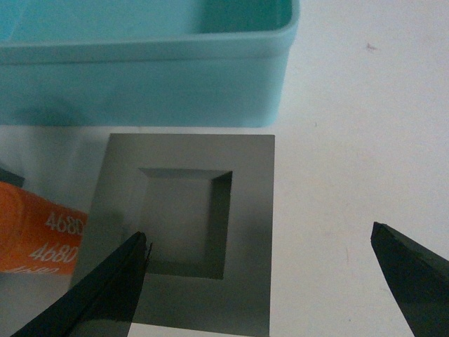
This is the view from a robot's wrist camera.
Would turning the camera left reduce the error in centring the orange cylinder seen at 38,235?
Answer: Yes
Say the orange cylinder seen at 38,235 is blown rightward. Does it drift toward the edge or the middle of the image?
Answer: The middle
